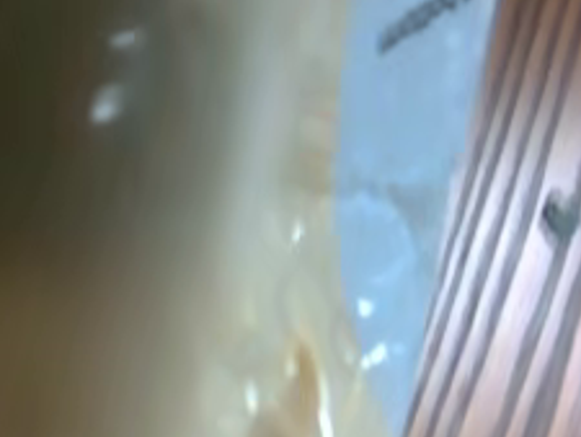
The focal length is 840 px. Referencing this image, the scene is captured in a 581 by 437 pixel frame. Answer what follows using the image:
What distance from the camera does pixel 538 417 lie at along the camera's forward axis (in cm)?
29.0

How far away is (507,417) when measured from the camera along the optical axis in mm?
284

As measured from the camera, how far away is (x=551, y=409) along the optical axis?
0.959ft

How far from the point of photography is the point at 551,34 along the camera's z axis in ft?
1.031

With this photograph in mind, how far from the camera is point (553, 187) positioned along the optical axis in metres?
0.306

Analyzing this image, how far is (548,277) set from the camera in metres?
0.299

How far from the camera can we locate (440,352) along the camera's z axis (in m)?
0.275

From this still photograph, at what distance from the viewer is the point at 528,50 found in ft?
1.011

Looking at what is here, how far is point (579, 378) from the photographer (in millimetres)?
300
